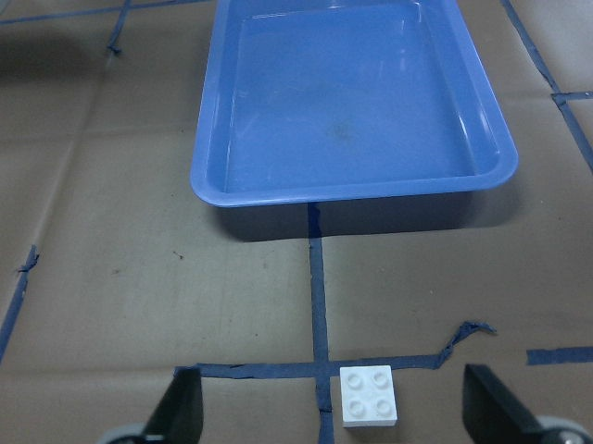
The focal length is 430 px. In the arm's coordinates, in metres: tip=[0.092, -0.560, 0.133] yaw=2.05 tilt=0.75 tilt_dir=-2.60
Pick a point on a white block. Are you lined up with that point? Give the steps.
White block: at (367, 386)
Spot straight below the gripper: (333, 441)
Offset right in the picture ~ 0.023 m
Offset up in the picture ~ 0.026 m
Picture right, in the arm's axes = (cos(yaw), sin(yaw)) = (cos(2.05), sin(2.05)) = (-0.461, 0.887)
Picture up, in the arm's axes = (-sin(yaw), cos(yaw)) = (-0.887, -0.461)
Move = offset right * picture right + offset up * picture up = 0.023 * (-0.461, 0.887) + 0.026 * (-0.887, -0.461) = (-0.034, 0.008) m
Goal = tip + move = (0.092, -0.560) + (-0.034, 0.008) = (0.058, -0.552) m
Length of the move = sqrt((-0.034)**2 + 0.008**2) = 0.035 m
Lined up (within 0.02 m)? 0.035 >= 0.02, so no
